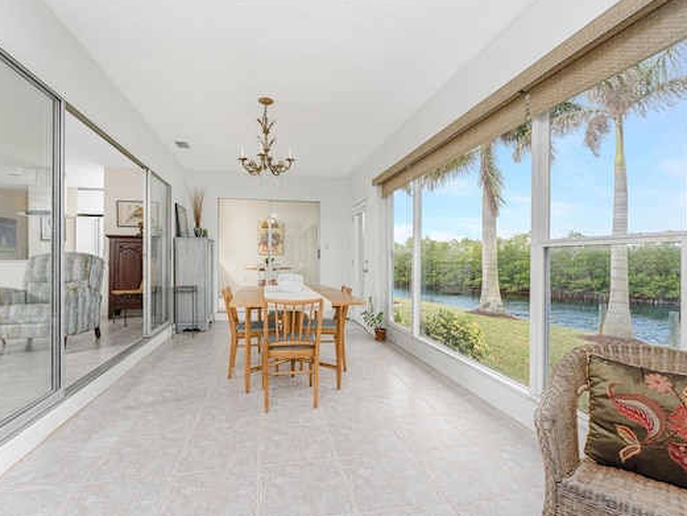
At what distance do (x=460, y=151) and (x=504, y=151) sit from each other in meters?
0.34

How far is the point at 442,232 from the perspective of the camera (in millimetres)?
3660

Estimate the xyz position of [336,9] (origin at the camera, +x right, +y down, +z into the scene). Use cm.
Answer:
(-5, -155, 214)

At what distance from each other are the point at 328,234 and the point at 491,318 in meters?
4.14

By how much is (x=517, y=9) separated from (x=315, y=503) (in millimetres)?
2978

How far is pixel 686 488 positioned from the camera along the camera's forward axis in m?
1.12

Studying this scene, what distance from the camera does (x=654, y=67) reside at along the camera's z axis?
1654mm

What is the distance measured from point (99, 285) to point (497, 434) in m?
4.16

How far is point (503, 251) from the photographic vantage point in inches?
109

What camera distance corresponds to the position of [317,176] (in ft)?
21.4

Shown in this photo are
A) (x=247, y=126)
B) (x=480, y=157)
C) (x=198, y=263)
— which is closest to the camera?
(x=480, y=157)

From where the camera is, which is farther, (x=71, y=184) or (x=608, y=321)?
(x=71, y=184)

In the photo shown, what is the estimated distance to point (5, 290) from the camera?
1834mm

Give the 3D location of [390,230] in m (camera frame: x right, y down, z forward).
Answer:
(0.67, -0.40, 4.93)

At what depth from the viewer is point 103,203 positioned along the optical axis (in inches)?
224

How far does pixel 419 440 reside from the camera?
212 cm

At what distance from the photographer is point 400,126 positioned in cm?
414

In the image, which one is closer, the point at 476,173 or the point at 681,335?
the point at 681,335

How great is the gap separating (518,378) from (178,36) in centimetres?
345

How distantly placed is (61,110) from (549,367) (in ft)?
12.0

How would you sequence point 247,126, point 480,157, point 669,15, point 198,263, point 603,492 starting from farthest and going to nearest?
point 198,263
point 247,126
point 480,157
point 669,15
point 603,492

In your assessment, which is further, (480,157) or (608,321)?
(480,157)

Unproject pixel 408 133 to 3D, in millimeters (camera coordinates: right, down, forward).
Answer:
(737, -1430, 3970)
